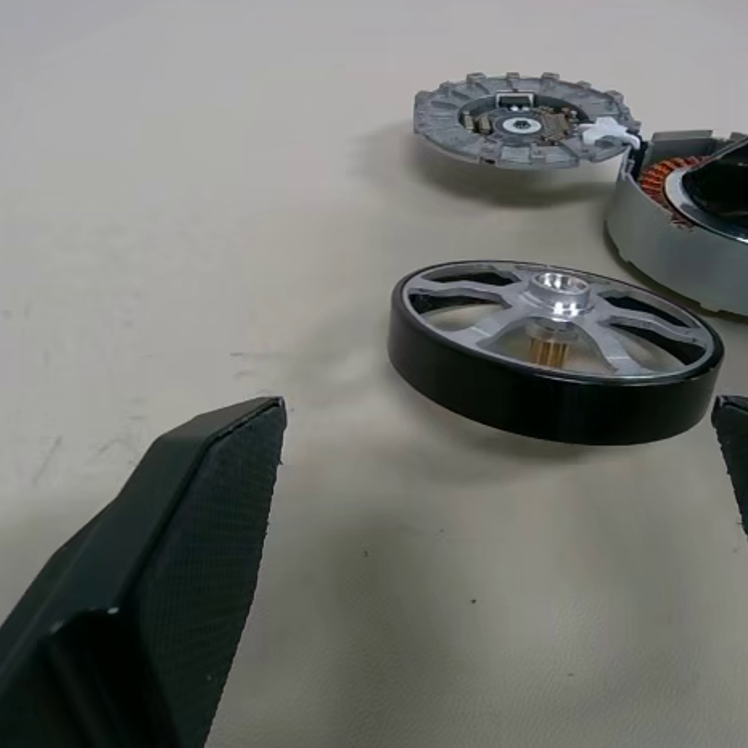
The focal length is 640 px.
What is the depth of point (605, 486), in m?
0.15
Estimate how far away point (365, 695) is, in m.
0.11
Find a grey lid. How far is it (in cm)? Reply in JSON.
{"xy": [510, 121], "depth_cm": 25.9}
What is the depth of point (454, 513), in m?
0.14
